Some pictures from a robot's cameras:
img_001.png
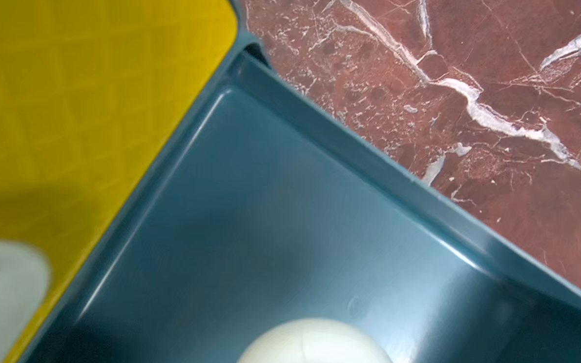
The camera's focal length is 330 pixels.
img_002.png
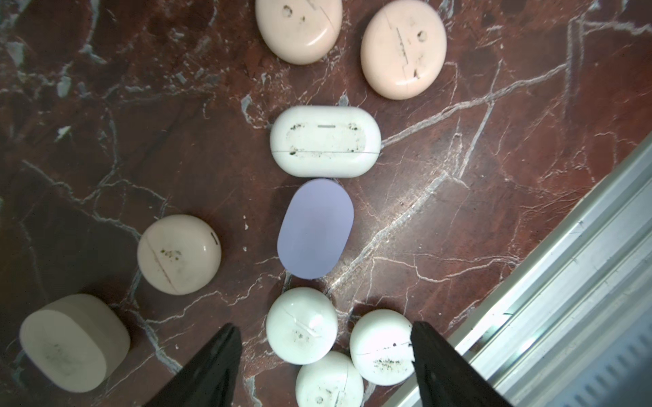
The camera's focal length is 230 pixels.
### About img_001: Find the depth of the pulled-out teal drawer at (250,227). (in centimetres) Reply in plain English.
The pulled-out teal drawer at (250,227) sits 17.4 cm from the camera.

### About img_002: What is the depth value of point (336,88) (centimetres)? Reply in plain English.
The z-distance from the camera to point (336,88) is 14.9 cm.

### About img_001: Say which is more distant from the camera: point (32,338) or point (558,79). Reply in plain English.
Of the two, point (32,338) and point (558,79), the farther is point (558,79).

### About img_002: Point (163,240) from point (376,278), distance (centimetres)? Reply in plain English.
Measured in 3D, the distance from point (163,240) to point (376,278) is 14.5 cm.

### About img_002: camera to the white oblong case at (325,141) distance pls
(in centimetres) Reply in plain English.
The distance from the camera to the white oblong case at (325,141) comes out to 13.1 cm.

